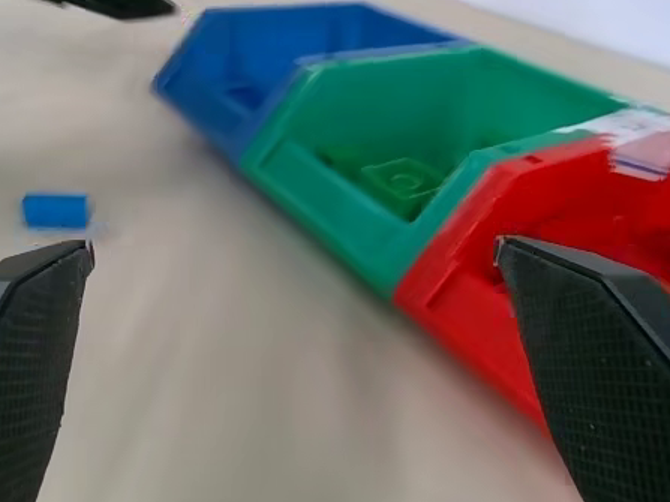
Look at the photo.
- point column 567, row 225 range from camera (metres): 0.267
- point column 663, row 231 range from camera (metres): 0.301
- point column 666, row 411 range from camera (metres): 0.068
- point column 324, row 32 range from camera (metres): 0.433
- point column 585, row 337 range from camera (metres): 0.081
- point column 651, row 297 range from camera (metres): 0.077
